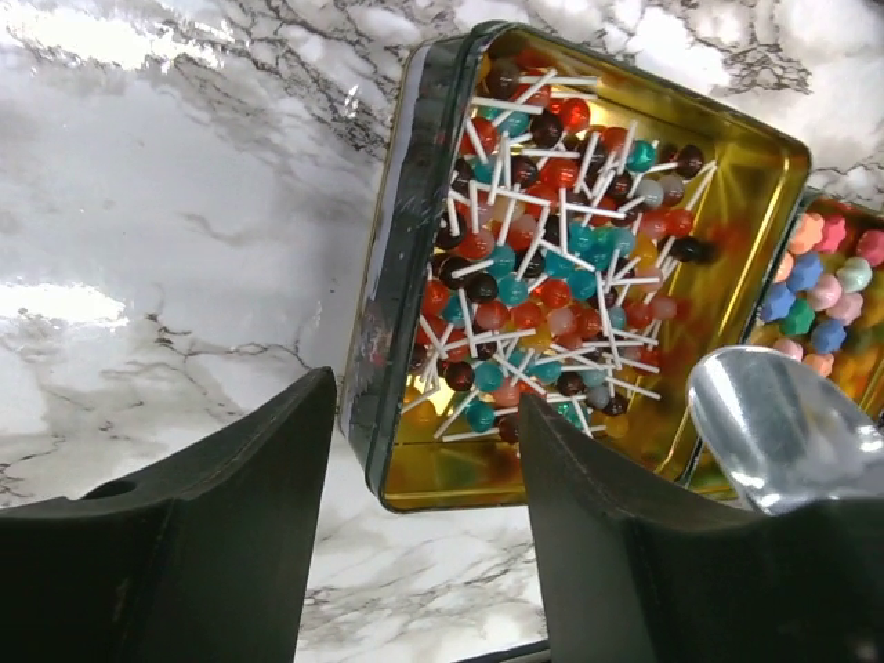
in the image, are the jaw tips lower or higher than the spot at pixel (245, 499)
Higher.
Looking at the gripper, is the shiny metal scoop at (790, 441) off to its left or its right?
right
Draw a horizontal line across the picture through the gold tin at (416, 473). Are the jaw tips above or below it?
Above.
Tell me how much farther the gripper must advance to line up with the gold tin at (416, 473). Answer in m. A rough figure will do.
0.02
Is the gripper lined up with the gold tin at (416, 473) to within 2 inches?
No.
